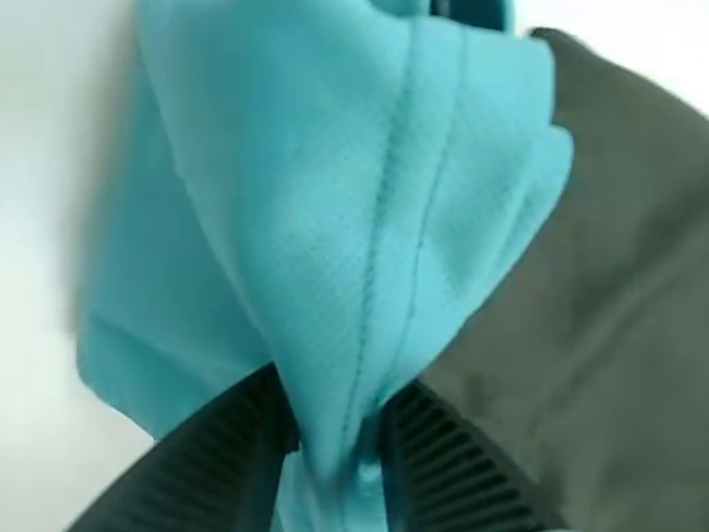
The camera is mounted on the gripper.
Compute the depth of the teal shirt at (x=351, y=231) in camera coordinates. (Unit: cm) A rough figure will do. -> 10 cm
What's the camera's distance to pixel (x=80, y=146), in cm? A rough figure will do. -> 22 cm
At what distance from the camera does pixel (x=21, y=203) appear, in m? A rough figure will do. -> 0.22 m
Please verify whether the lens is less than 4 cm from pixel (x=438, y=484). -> nope
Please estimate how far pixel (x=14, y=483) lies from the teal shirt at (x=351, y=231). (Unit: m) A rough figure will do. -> 0.21 m
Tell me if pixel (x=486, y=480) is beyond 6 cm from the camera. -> yep
